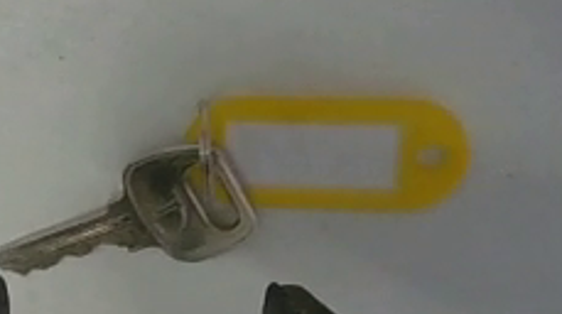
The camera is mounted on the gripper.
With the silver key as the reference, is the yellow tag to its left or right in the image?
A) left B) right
B
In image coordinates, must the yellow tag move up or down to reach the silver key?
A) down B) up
A
